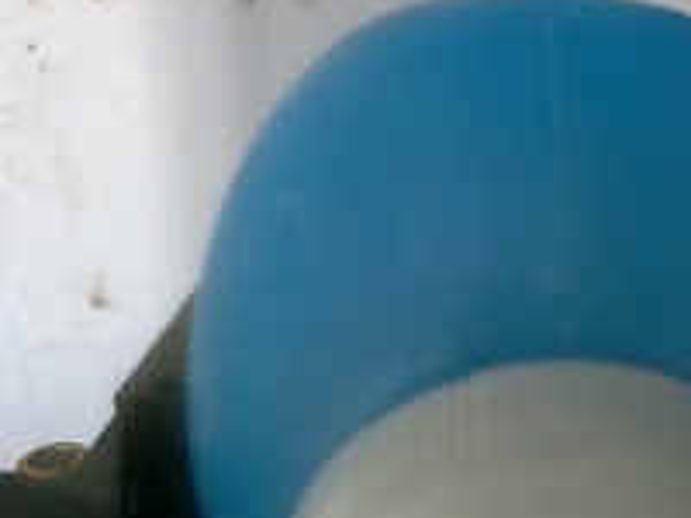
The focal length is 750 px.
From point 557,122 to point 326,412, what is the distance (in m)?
0.041

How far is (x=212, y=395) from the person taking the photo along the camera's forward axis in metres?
0.091

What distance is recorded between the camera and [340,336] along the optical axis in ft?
0.270

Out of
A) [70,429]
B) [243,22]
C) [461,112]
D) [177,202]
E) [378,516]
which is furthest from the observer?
[70,429]

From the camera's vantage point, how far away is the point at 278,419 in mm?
85

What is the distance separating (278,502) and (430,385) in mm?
23

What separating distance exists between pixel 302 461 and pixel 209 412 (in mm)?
15

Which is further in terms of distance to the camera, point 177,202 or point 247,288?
point 177,202

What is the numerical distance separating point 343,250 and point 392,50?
2.6cm

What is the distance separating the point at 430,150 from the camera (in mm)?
84

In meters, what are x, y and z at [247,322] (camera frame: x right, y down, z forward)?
(-0.011, 0.008, 0.088)

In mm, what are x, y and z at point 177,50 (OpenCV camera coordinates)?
(-58, -74, 273)

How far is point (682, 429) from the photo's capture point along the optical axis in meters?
0.061

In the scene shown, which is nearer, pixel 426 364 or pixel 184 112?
pixel 426 364

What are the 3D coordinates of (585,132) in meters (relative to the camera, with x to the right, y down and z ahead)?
(0.026, -0.014, 0.081)

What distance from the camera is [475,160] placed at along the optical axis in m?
0.082

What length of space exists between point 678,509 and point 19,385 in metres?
0.323

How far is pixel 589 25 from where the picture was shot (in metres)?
0.088

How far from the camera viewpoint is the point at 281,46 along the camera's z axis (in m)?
0.267

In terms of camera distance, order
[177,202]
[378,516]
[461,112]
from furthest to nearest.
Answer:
[177,202] → [461,112] → [378,516]

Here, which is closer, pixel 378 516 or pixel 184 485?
pixel 378 516

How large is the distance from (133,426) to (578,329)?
0.185 feet

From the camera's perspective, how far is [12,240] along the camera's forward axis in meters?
0.308
